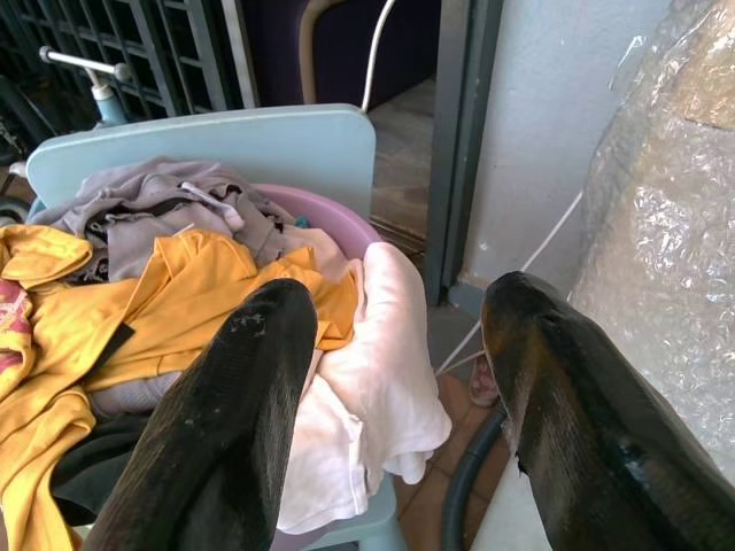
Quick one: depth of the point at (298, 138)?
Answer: 51.5cm
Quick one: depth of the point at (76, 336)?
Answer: 30.5cm
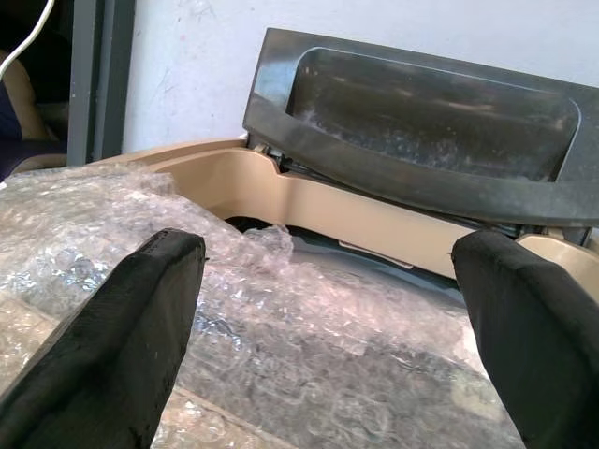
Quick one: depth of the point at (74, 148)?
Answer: 78.2cm
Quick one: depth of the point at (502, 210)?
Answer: 44.9cm
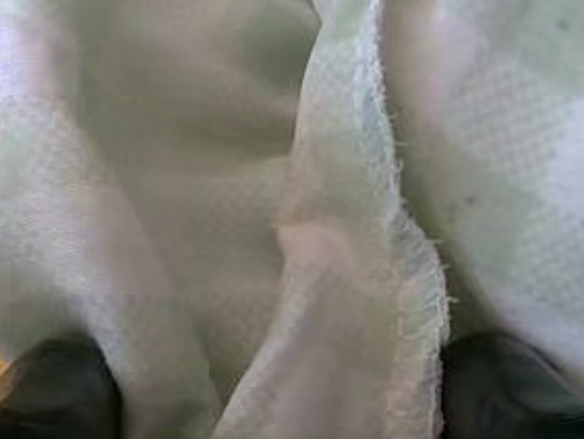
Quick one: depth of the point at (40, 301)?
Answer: 9.3cm
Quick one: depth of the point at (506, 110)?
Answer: 9.9cm
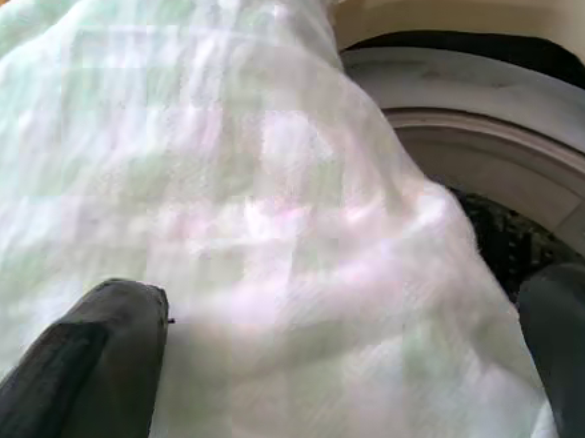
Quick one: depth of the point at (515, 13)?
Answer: 40.4cm
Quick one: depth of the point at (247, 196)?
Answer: 12.1cm
